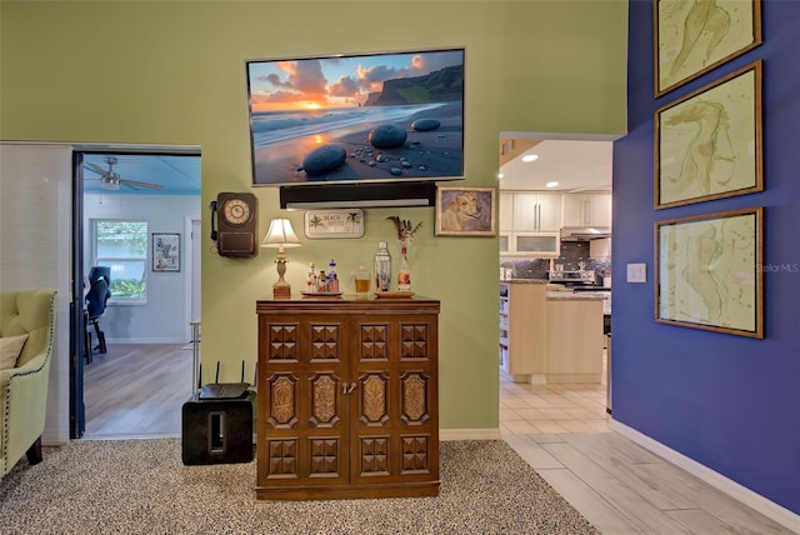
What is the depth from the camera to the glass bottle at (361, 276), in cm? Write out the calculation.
Opposite edges: (362, 262), (362, 294)
Physical span across the view ≈ 20.0 cm
Apparent span = 294 - 262 = 32 px
Focal length ≈ 380 px
Depth = focal length * physical span / apparent span = 380 * 20.0 / 32 = 237.5 cm
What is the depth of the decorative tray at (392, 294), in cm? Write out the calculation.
Opposite edges: (374, 294), (414, 294)
Physical span across the view ≈ 22.2 cm
Apparent span = 414 - 374 = 40 px
Depth = focal length * physical span / apparent span = 380 * 22.2 / 40 = 210.9 cm
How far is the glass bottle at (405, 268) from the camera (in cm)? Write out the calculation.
Opposite edges: (404, 246), (404, 290)
Physical span across the view ≈ 26.0 cm
Apparent span = 290 - 246 = 44 px
Depth = focal length * physical span / apparent span = 380 * 26.0 / 44 = 224.5 cm
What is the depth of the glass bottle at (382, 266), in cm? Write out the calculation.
Opposite edges: (383, 241), (382, 291)
Physical span across the view ≈ 30.1 cm
Apparent span = sqrt((383 - 382)^2 + (291 - 241)^2) = 50 px
Depth = focal length * physical span / apparent span = 380 * 30.1 / 50 = 228.8 cm
